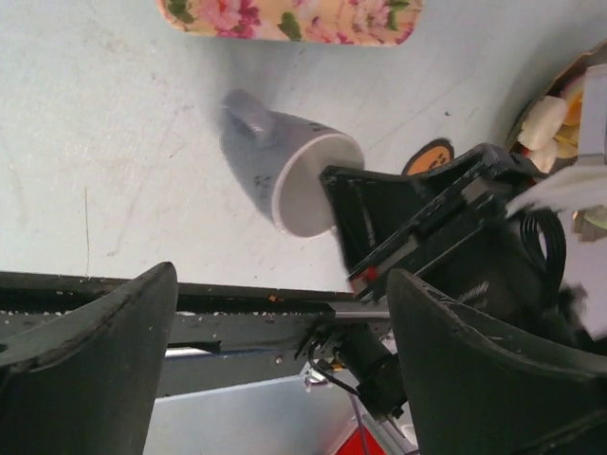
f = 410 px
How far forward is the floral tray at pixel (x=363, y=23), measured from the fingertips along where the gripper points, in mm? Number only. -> 240
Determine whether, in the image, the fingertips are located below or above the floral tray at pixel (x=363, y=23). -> below
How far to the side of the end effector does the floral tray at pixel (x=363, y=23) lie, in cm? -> right by 6.2
